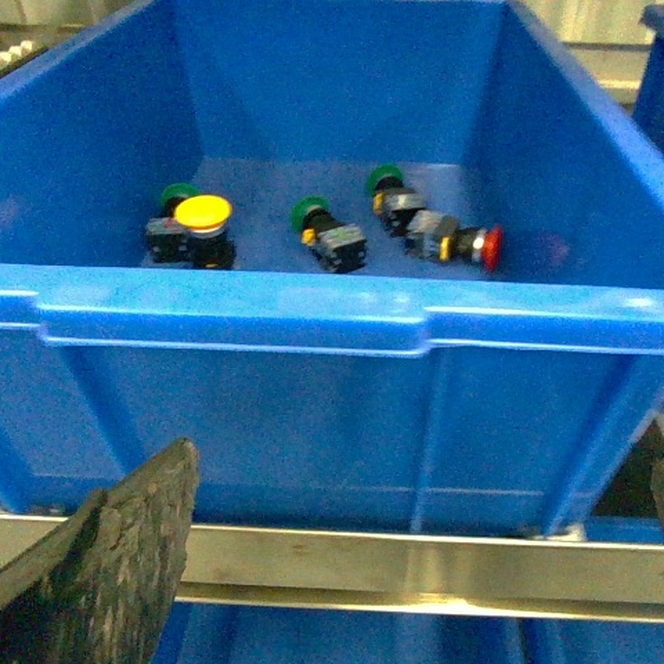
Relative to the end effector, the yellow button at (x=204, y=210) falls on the left.
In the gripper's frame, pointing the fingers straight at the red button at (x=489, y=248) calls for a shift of 9cm to the right and 9cm down.
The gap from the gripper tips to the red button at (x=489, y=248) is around 37cm.
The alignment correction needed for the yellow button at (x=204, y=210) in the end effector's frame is 13cm to the left and 6cm down.
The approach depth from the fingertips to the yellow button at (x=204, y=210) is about 33cm.
